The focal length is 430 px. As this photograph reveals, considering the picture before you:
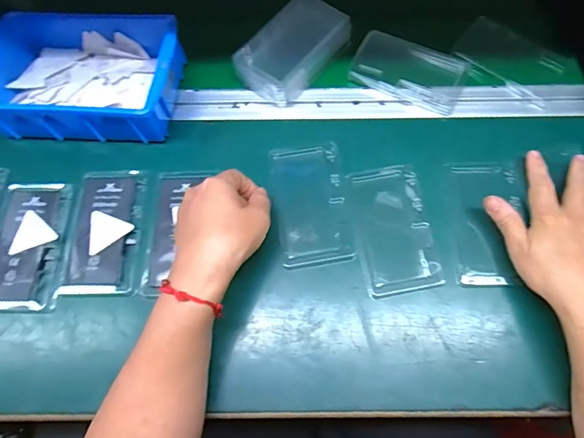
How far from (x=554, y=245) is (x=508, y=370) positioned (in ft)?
0.388

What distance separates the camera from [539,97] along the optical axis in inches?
18.28

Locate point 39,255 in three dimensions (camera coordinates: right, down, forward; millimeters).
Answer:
(-246, 34, 453)

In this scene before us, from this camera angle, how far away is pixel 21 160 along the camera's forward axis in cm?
51.8

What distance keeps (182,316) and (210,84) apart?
0.300 m

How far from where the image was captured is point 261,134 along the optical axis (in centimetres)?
47.6

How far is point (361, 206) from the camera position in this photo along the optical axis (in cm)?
43.6

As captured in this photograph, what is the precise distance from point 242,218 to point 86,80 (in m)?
0.273

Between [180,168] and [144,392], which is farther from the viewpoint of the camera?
[180,168]

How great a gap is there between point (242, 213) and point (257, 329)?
118 mm

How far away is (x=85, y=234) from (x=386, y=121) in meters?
0.337

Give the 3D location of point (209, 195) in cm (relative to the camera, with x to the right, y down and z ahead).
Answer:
(-6.9, -2.1, 37.6)

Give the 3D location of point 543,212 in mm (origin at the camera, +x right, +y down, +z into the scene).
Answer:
(235, -6, 385)

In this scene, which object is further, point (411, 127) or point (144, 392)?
point (411, 127)

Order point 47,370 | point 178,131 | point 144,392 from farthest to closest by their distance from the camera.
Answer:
1. point 178,131
2. point 47,370
3. point 144,392

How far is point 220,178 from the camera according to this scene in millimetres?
389

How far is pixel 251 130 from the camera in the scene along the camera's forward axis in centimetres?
48.1

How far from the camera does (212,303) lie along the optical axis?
0.350 meters

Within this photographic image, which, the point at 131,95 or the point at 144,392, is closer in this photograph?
the point at 144,392

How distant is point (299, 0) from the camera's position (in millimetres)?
486

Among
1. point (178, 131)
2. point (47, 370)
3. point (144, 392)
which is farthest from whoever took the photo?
point (178, 131)

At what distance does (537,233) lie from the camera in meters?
0.376

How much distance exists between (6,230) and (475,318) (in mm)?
470
